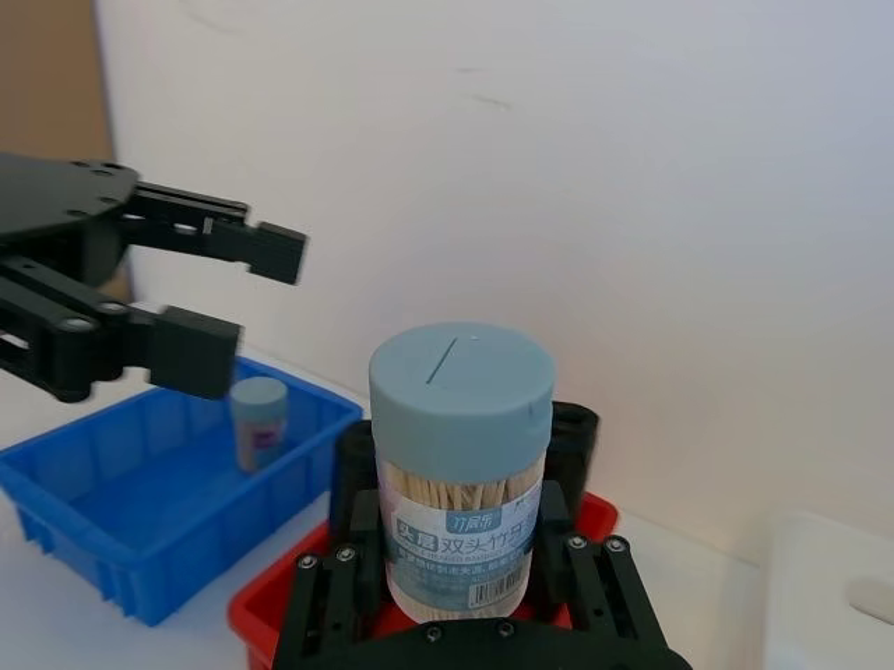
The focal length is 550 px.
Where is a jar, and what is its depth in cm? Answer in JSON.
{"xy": [461, 391], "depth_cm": 11.9}
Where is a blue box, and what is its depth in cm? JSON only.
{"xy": [134, 494], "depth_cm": 47.7}
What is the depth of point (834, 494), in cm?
43.2
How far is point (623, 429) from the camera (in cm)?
51.2
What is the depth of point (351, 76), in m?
0.543
